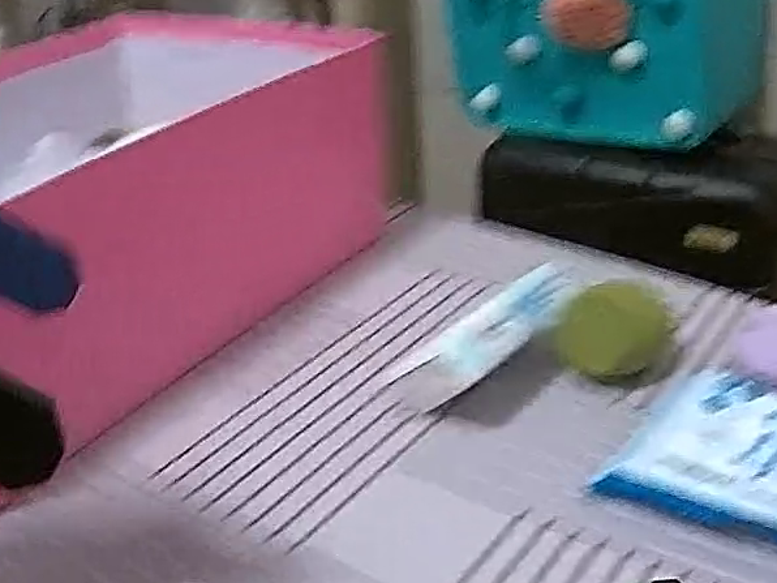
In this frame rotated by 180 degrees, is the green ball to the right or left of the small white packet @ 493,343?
Left
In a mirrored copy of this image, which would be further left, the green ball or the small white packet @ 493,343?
The green ball
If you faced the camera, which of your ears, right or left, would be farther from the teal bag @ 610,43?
Right
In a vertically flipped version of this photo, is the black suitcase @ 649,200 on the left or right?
Right
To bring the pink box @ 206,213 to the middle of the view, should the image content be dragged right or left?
Right
